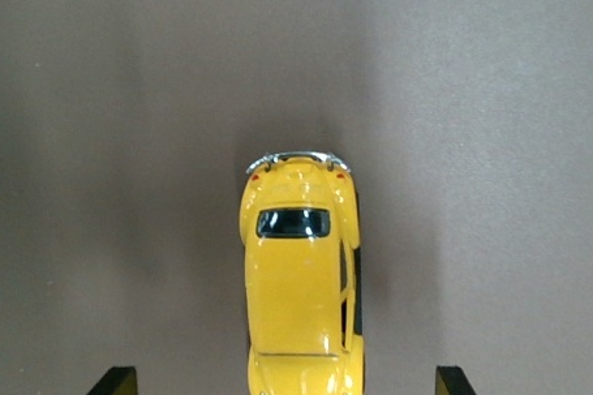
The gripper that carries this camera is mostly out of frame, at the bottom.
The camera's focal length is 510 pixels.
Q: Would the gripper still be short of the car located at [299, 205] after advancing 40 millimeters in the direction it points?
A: no
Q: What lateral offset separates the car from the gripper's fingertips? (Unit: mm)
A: Estimate: 3 millimeters right.
